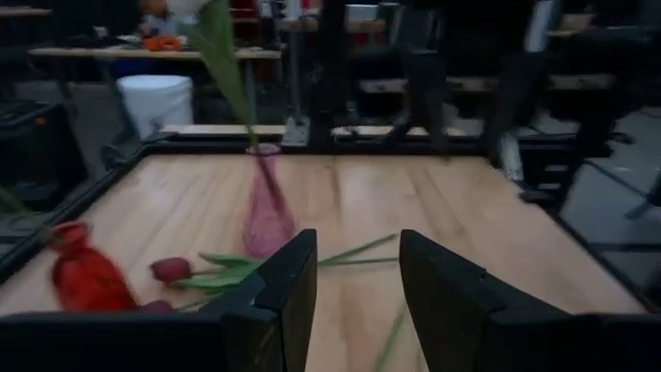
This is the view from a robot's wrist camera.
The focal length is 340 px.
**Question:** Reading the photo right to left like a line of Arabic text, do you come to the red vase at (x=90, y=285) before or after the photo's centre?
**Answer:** after

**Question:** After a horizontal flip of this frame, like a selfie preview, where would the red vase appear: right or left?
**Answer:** right

